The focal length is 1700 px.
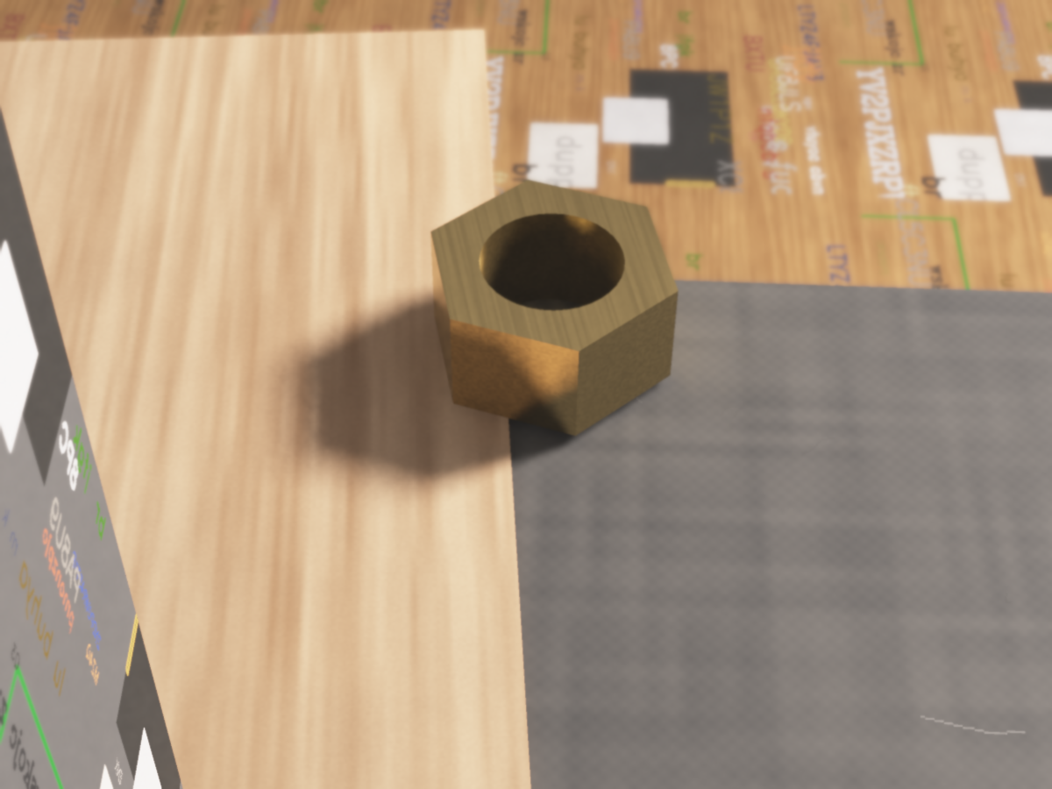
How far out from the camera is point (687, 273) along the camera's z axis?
123.1cm

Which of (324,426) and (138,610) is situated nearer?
(138,610)

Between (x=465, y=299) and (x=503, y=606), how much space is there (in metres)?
0.052

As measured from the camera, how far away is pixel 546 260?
0.999 feet

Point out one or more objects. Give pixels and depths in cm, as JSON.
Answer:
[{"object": "nut", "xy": [552, 348], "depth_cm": 27.4}]

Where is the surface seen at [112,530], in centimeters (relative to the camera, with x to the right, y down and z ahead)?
(-4.5, 1.5, 18.3)

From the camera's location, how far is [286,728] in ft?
0.812

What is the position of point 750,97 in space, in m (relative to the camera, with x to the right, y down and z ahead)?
(0.182, -0.241, 1.378)

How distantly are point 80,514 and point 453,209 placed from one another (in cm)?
16.9

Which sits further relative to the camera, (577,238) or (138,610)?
(577,238)

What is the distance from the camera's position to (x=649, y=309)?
28.0cm

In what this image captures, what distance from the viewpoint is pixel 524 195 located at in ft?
0.984

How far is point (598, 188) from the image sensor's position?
1.296 meters

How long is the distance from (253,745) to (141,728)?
0.050 metres

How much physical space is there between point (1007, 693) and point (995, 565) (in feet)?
0.079

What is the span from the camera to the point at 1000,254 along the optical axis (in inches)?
49.07

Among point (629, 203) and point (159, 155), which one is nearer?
point (629, 203)

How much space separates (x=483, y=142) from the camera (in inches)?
13.52
